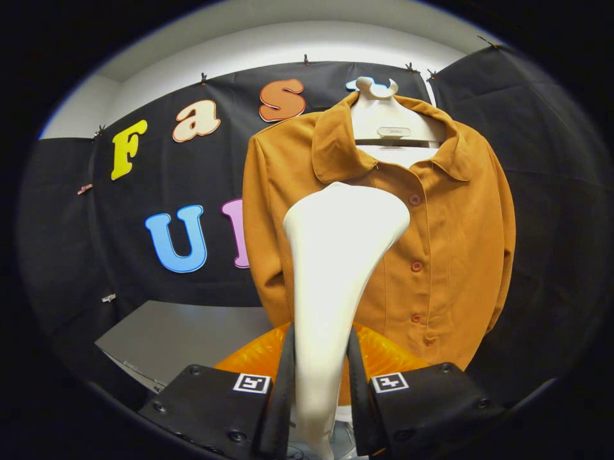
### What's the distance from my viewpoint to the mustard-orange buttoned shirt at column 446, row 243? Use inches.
9.3

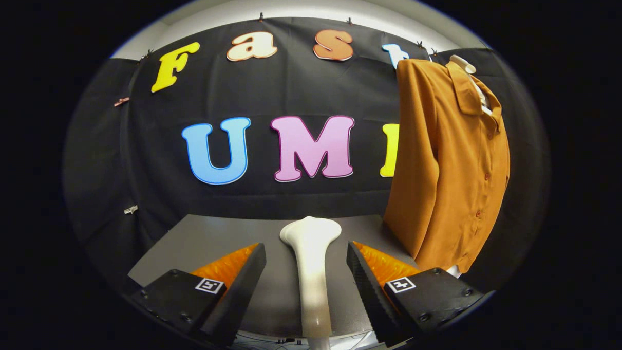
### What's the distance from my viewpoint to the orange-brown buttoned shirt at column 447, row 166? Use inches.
7.6

